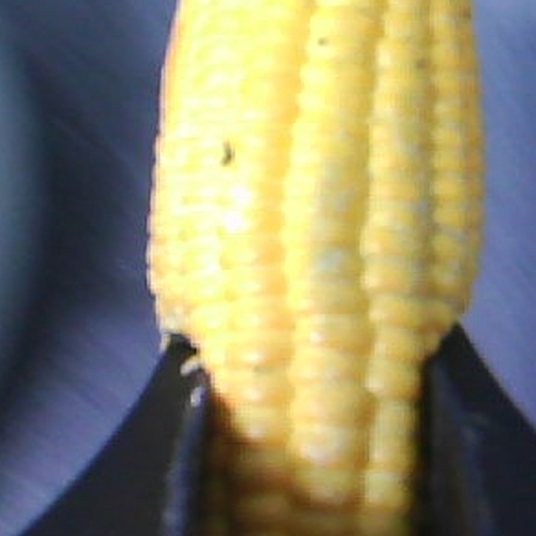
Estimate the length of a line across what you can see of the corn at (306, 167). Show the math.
True size ~ 3.6 cm
Edges: (156, 167), (481, 167)
Apparent size = 481 - 156 = 325 px
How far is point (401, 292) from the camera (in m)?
0.09
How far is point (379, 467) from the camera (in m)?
0.08
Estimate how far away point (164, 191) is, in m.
0.10
